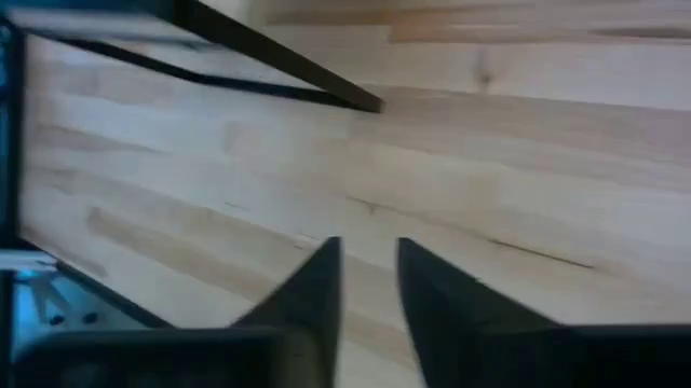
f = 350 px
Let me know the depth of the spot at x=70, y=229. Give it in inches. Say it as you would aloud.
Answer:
nineteen inches
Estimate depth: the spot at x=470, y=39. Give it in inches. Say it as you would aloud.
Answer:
nine inches
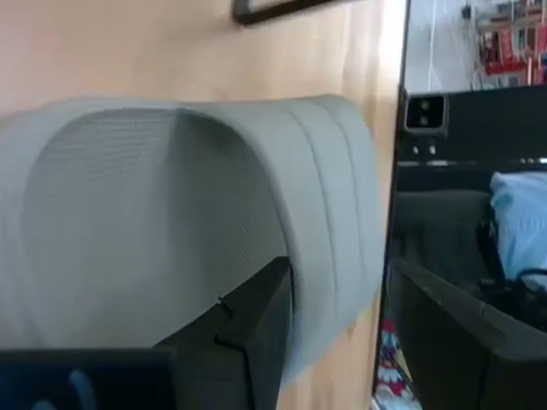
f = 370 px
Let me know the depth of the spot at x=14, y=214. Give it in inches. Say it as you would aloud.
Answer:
four inches
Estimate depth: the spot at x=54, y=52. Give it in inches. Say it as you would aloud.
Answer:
five inches
